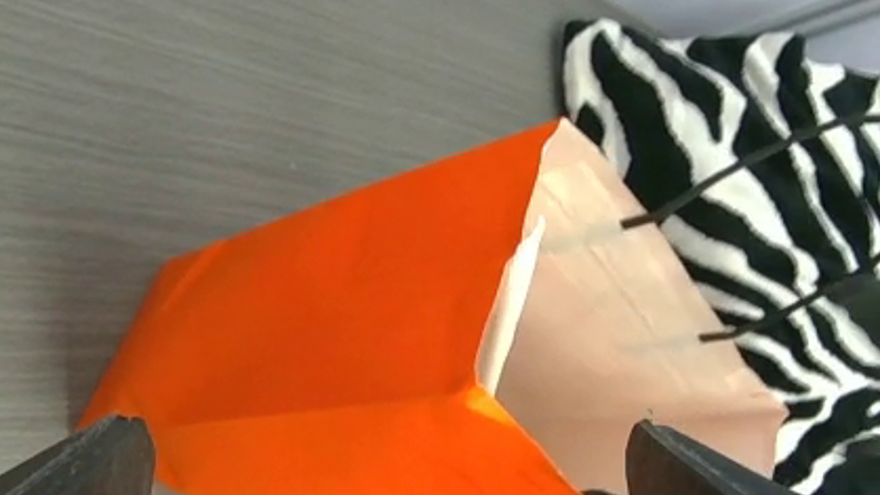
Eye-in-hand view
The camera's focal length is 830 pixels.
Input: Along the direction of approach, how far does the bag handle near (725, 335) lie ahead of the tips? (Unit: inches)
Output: About 5.6 in
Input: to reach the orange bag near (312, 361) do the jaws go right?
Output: Nope
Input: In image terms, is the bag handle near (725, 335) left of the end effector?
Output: Nope
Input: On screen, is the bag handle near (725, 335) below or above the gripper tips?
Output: Above
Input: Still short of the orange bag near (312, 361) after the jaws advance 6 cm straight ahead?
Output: Yep
